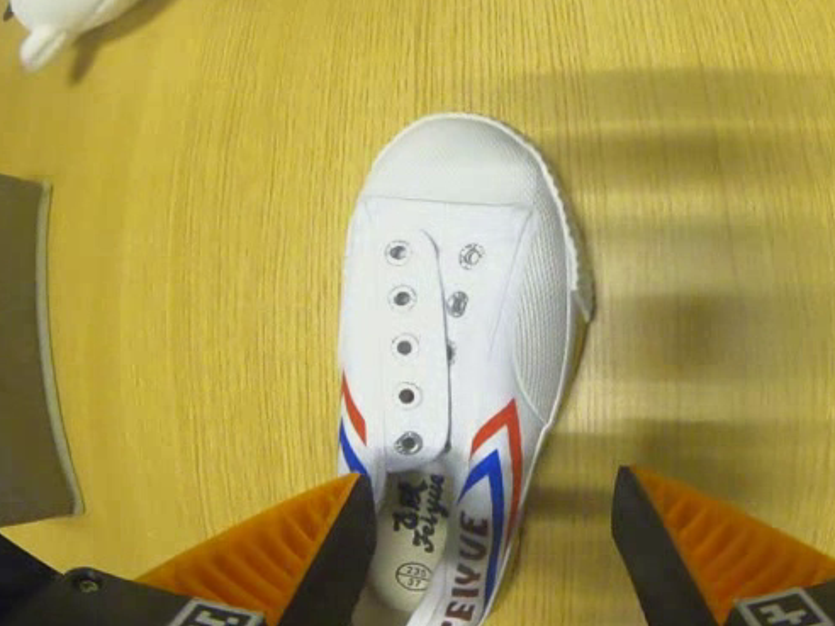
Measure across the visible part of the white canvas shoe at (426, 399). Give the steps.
Physical size ≈ 7.2 cm
Endpoints: (342, 394), (557, 407)
Size in pixels = √((557 - 342)² + (407 - 394)²) = 215 px
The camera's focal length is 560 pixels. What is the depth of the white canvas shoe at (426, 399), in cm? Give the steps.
Depth = focal length · physical size / size in pixels = 560 · 7.2 / 215 = 18.8 cm
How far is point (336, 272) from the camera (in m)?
0.247
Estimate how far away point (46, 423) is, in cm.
26.9
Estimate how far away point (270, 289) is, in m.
0.255
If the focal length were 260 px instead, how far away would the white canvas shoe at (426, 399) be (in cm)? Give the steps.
Depth = focal length · physical size / size in pixels = 260 · 7.2 / 215 = 8.7 cm
